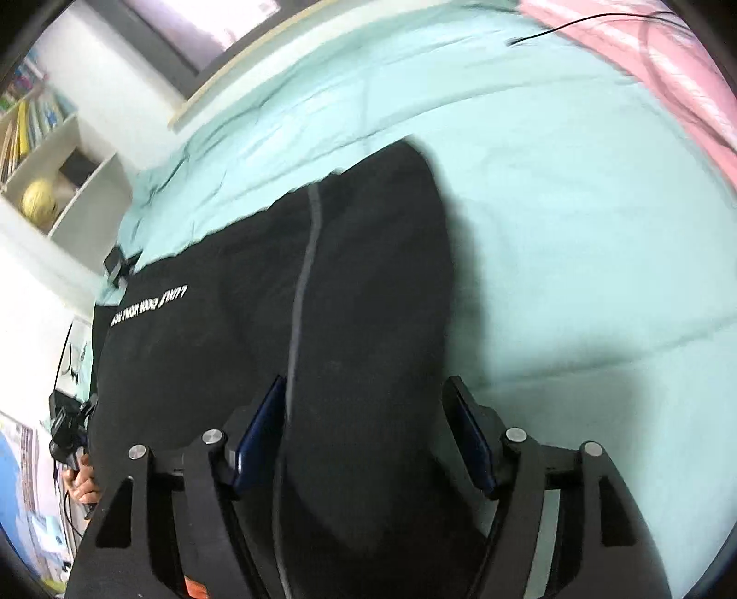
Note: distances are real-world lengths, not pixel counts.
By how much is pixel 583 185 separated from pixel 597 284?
98 mm

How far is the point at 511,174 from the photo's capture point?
210 millimetres

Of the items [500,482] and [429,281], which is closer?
[500,482]

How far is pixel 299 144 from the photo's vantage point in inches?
18.52

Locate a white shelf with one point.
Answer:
(69, 184)

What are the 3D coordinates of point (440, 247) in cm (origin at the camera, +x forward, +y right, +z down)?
(15.6, 4.3, -3.6)

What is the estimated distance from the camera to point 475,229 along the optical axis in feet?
0.661

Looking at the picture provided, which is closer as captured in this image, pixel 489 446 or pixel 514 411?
pixel 489 446

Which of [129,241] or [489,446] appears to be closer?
[489,446]

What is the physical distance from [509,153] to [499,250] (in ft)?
0.411

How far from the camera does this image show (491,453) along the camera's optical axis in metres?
0.064

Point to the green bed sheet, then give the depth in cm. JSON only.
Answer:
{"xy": [576, 240], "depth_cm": 16.0}

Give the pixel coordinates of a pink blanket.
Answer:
(668,79)

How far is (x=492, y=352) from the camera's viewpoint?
0.519 ft

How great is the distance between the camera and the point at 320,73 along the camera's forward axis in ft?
2.165

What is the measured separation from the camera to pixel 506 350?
0.155 metres

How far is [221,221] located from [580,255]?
562 millimetres

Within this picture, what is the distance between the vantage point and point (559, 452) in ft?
0.204

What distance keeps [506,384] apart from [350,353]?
0.094 m

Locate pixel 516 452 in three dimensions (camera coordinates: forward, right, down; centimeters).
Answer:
(6.2, 4.1, 3.8)
